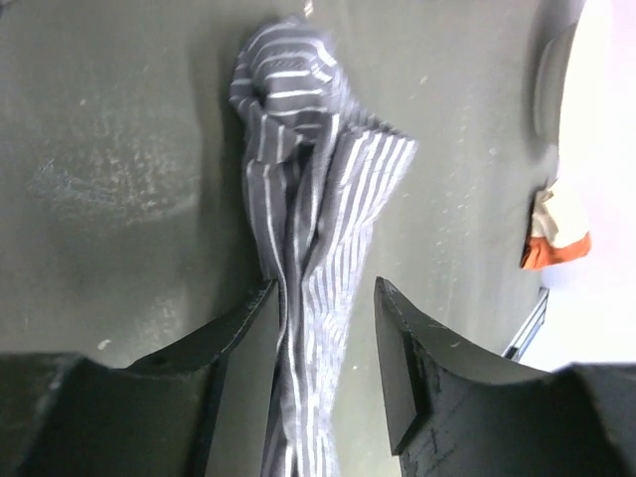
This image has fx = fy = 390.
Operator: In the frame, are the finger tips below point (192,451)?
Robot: no
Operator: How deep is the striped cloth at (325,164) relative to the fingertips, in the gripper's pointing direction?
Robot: around 30 mm
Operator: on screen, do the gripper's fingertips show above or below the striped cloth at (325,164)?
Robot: below
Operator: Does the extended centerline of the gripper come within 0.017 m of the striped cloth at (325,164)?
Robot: no
